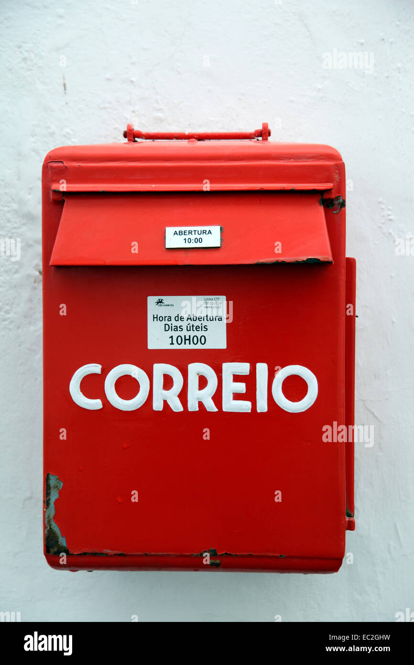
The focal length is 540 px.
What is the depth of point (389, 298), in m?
0.873
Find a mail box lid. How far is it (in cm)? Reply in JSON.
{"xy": [192, 227], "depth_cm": 65.6}
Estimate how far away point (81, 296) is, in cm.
68.1
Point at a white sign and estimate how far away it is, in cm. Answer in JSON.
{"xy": [187, 321], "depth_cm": 67.4}
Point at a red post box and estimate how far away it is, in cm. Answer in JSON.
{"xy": [195, 354], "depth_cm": 67.6}
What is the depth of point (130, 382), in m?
0.678
